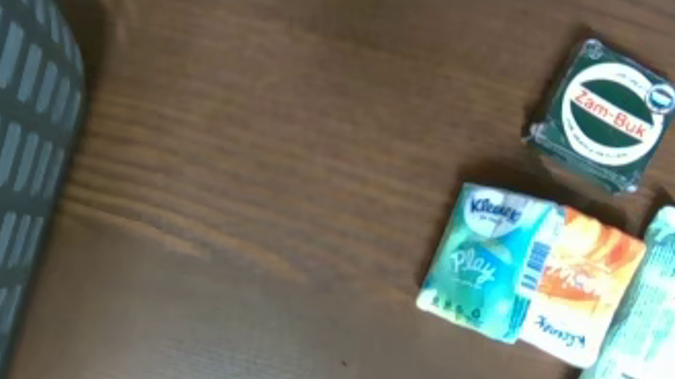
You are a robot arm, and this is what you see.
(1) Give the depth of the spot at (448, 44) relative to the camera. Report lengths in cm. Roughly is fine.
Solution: Roughly 40 centimetres.
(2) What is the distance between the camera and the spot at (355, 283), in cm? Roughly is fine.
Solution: Roughly 38 centimetres.
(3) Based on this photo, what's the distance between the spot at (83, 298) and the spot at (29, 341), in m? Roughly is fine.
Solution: Roughly 0.04 metres.
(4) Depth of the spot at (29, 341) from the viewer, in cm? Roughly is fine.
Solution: Roughly 37 centimetres.
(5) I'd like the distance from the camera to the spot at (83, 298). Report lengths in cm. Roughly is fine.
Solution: Roughly 37 centimetres.
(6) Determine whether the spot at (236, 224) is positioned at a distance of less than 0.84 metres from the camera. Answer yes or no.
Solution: Yes.
